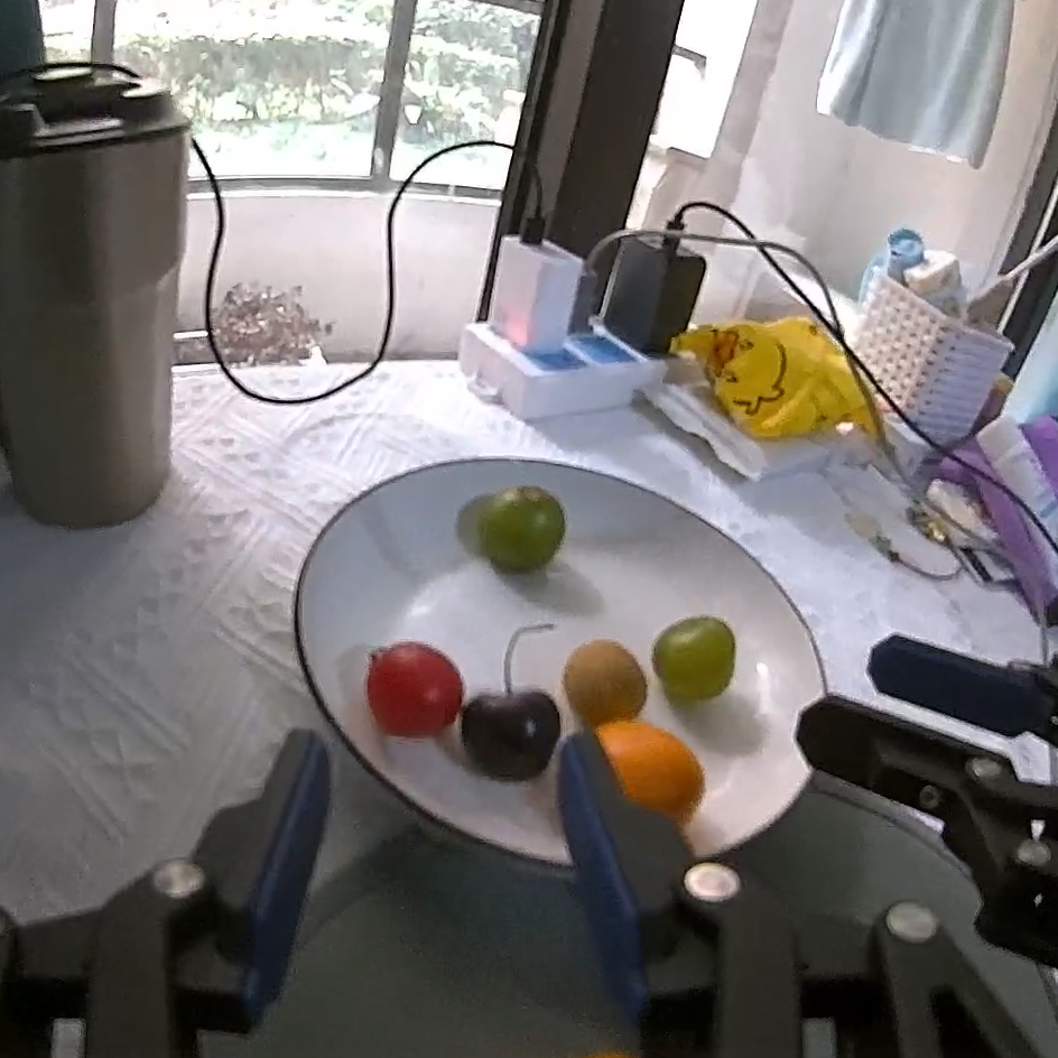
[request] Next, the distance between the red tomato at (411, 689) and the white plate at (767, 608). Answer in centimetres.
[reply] They're about 14.1 cm apart.
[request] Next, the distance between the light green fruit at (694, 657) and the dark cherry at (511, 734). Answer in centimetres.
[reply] They're about 7.1 cm apart.
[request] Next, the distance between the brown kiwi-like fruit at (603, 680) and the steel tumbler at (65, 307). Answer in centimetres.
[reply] They're about 20.7 cm apart.
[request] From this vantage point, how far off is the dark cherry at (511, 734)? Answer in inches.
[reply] Approximately 7.1 in.
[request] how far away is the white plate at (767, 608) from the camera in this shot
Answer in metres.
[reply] It's roughly 0.236 m from the lens.
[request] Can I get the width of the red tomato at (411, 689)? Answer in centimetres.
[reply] I'd estimate 2.7 cm.
